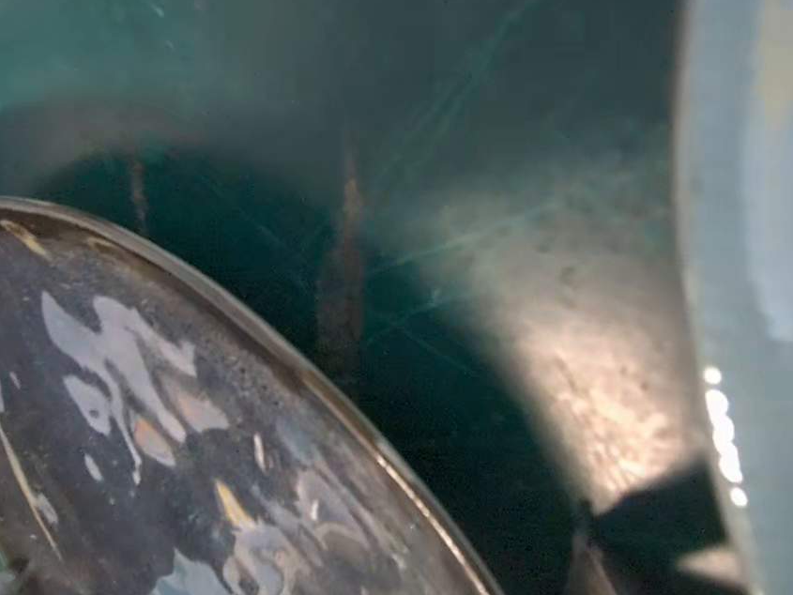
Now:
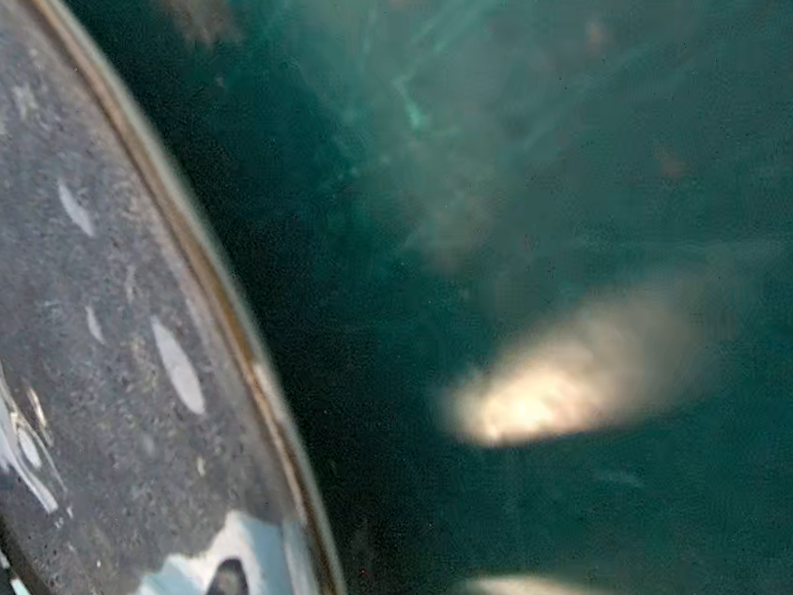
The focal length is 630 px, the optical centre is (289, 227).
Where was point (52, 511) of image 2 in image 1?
out of view
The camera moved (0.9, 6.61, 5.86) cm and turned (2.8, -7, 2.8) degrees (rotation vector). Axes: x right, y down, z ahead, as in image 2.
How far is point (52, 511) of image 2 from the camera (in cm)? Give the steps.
Same point in image 1: out of view, so can't triangulate
Estimated depth ≈ 16.4 cm
